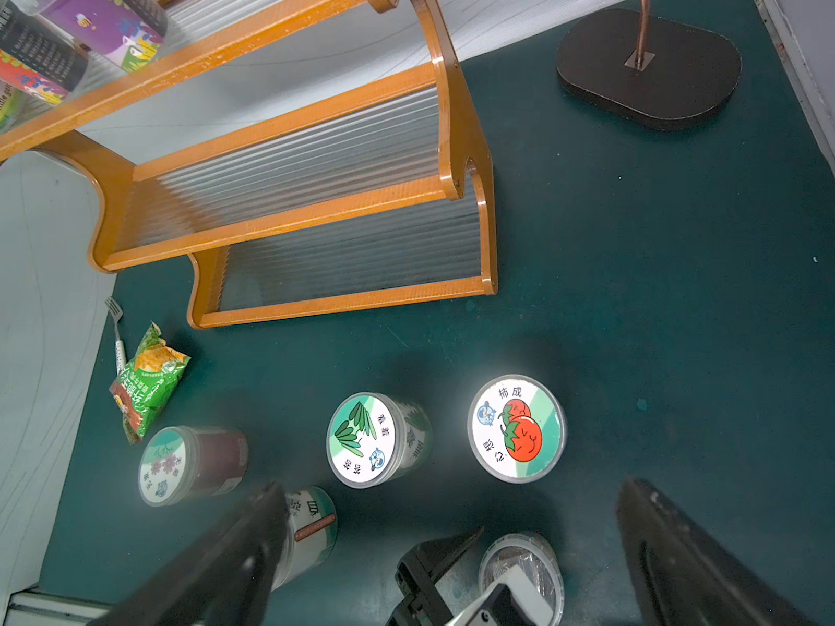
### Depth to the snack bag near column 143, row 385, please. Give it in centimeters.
Around 55.0 centimeters

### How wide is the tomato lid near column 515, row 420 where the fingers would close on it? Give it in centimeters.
Around 8.4 centimeters

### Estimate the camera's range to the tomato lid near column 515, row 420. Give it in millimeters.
Around 307 millimeters

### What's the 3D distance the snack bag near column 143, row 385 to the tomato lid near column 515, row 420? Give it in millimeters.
Around 590 millimeters

